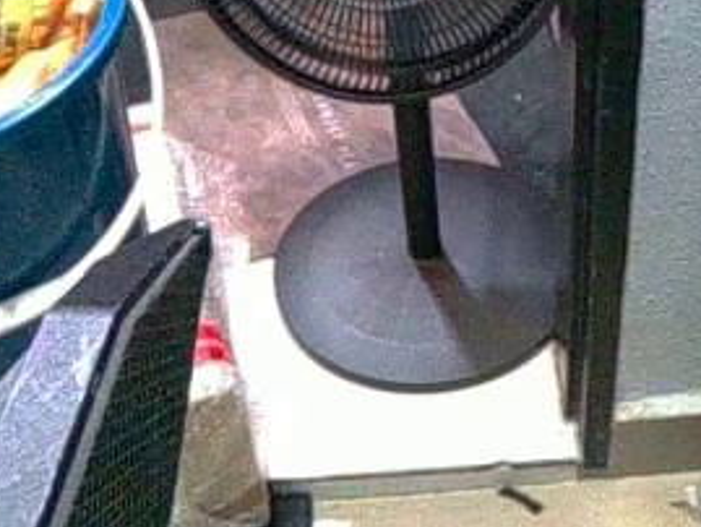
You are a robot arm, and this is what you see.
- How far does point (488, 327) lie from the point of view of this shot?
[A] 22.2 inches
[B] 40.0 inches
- B
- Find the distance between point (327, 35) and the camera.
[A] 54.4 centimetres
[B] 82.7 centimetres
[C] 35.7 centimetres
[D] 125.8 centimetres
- B
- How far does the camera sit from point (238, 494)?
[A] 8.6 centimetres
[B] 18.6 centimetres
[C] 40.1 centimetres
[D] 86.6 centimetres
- D
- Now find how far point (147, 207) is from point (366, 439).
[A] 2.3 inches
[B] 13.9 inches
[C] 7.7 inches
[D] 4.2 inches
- B
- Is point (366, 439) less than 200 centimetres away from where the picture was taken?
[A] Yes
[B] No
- A
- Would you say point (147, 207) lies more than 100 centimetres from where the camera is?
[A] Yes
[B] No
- B
